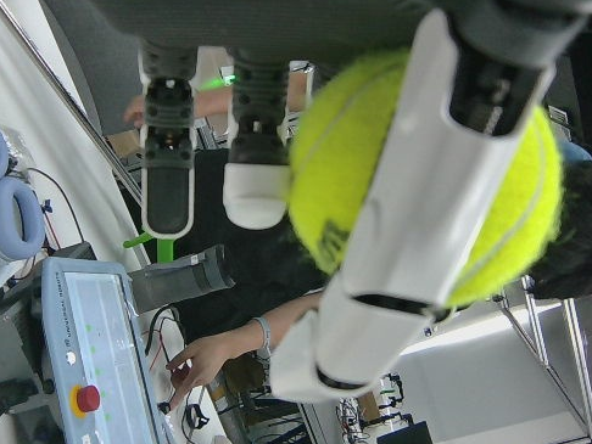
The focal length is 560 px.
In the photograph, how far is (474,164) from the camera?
79mm

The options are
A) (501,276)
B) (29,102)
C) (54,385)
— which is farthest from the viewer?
(29,102)

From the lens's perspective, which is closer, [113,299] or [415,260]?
[415,260]

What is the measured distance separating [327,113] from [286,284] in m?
1.185

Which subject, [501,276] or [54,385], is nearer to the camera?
[501,276]

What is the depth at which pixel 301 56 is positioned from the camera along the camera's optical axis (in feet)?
0.364

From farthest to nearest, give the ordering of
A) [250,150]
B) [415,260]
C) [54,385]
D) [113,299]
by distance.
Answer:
[113,299] → [54,385] → [250,150] → [415,260]

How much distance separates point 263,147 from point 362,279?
84 mm

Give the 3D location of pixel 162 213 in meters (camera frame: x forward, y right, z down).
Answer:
(0.188, -0.045, -0.003)

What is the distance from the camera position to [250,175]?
162mm

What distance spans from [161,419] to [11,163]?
0.435 m

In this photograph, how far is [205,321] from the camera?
1325 millimetres

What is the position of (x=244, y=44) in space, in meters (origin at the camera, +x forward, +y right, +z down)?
(0.103, -0.010, -0.033)

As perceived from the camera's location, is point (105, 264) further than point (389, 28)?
Yes

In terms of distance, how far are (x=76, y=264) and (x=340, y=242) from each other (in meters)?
0.694

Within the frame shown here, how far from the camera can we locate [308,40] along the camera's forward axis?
0.334 ft

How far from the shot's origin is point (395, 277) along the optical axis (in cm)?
9.1

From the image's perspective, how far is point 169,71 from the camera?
0.159m

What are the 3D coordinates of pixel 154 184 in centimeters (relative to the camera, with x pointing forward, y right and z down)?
(18.0, -4.6, -1.2)

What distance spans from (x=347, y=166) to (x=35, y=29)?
1.082 meters

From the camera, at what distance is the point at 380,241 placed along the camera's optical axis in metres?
0.090

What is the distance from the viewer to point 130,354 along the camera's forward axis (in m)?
0.829

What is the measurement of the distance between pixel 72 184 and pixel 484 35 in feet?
3.323
